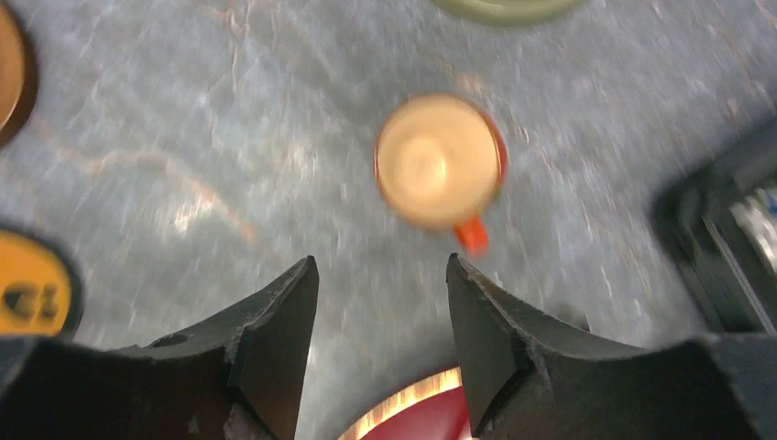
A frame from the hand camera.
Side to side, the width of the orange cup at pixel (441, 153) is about 6.5 cm.
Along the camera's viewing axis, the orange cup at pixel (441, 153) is 19.5 cm out.
